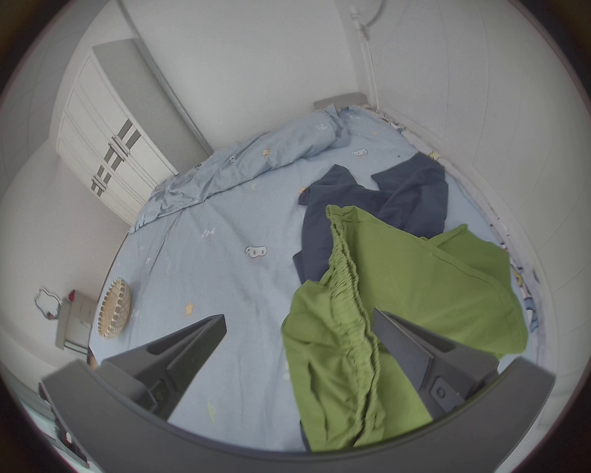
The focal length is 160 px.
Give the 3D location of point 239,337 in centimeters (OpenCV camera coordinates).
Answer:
(-10.2, 18.7, 25.8)

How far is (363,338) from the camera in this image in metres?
0.13

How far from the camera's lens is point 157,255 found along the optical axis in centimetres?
53.9

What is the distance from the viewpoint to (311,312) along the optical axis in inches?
7.46

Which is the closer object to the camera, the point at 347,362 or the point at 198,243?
the point at 347,362

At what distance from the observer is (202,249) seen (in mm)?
442

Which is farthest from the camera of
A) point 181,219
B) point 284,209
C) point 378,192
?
point 181,219

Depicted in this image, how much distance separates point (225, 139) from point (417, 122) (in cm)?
162.9

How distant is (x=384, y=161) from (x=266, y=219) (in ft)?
1.23

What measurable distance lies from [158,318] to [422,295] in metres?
0.61

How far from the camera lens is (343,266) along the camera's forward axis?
0.611 feet

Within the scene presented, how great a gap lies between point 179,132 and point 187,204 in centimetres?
110.5

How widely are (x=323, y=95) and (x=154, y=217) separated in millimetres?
1563

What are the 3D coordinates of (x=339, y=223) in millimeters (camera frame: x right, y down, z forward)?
(70, -20, 240)

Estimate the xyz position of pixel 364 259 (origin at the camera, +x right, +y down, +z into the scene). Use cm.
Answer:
(9.5, 3.0, 20.4)

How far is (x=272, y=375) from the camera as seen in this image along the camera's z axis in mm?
203

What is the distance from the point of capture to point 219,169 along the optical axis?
63.0 cm

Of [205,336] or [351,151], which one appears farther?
[351,151]

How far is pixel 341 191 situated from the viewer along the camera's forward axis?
33.4cm

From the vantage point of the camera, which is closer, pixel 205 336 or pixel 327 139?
pixel 205 336

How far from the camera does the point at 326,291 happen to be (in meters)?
0.19

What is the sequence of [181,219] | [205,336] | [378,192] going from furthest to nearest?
[181,219] → [378,192] → [205,336]

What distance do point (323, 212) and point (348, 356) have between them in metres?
0.27
